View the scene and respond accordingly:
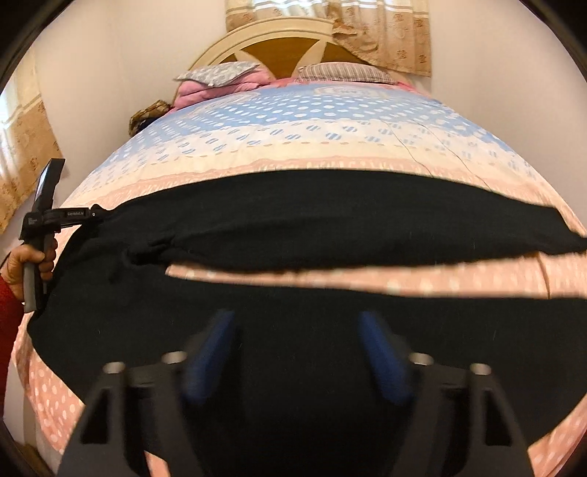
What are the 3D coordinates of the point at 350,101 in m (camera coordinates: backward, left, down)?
(-0.609, -0.181, -0.482)

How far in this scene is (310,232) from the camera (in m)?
0.169

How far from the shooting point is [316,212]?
18.9cm

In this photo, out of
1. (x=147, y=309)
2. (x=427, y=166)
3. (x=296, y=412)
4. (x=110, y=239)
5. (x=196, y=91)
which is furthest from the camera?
(x=196, y=91)

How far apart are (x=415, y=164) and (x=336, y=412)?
331mm

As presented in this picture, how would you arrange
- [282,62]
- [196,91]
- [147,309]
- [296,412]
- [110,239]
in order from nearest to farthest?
[296,412] → [147,309] → [110,239] → [196,91] → [282,62]

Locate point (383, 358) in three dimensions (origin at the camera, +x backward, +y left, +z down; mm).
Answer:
(-78, -35, 43)

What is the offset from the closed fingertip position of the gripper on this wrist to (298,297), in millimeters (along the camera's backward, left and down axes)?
(-8, -1, -8)

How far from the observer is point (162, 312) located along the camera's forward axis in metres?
0.147

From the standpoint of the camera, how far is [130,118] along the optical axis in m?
1.242

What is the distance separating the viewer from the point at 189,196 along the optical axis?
260mm

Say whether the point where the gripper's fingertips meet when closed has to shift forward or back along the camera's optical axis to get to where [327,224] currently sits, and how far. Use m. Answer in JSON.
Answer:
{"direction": "forward", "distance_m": 0.043}

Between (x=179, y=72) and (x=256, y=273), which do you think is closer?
(x=256, y=273)

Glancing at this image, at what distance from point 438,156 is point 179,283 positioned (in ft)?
1.389

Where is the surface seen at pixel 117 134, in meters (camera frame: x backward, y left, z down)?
(-1.325, 1.543, -1.005)

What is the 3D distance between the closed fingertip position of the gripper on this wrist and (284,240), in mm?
59

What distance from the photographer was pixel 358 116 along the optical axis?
473 mm

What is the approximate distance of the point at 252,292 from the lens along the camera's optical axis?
14.4 cm

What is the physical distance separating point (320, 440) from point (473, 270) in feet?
0.522

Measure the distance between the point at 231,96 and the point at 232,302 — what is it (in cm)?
117.7

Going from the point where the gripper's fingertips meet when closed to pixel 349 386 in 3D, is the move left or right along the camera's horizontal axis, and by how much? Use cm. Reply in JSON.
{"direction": "right", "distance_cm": 2.7}

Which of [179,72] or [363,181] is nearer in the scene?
[363,181]

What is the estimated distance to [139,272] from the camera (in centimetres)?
16.4

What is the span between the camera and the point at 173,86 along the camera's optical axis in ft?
4.368

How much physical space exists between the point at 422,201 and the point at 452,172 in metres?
0.157

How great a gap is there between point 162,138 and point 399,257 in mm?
729

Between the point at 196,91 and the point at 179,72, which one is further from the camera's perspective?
the point at 179,72
